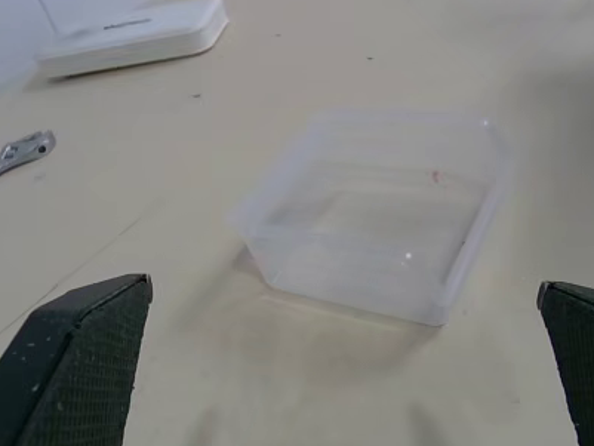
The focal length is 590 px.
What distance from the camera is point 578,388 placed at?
0.089m

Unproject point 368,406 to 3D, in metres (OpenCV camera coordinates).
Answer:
(0.026, 0.068, 0.211)

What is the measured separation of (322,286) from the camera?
0.255m

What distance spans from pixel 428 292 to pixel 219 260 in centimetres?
11.1

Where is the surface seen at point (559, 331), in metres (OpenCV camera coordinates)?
(0.044, 0.018, 0.096)

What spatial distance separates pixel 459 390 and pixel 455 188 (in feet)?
0.365

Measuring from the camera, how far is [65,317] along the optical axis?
74 mm

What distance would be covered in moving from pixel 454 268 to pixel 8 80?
21.50 inches

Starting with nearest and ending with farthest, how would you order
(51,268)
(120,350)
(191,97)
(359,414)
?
1. (120,350)
2. (359,414)
3. (51,268)
4. (191,97)

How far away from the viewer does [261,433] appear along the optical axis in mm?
214

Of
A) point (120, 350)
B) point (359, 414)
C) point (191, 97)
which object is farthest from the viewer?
point (191, 97)

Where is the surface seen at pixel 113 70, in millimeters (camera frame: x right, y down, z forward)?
(-174, -145, 566)

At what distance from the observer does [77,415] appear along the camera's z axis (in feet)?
0.226

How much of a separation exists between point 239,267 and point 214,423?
0.085m

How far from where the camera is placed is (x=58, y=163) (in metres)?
0.432

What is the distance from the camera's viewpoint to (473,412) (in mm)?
200

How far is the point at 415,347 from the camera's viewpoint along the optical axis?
226 mm

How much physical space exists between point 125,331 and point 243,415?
0.475 ft

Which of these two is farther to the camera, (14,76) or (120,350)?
(14,76)

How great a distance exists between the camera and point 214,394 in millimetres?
232

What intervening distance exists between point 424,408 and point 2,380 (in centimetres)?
16.9

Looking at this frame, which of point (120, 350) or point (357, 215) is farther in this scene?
point (357, 215)

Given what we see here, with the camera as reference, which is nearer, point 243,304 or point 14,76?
point 243,304
